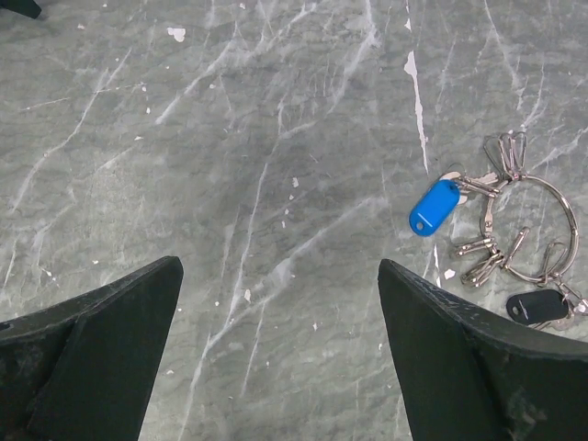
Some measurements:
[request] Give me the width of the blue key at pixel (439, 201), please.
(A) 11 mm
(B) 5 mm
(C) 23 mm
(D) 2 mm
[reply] C
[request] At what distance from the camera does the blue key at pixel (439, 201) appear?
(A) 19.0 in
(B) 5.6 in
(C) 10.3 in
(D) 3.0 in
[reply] C
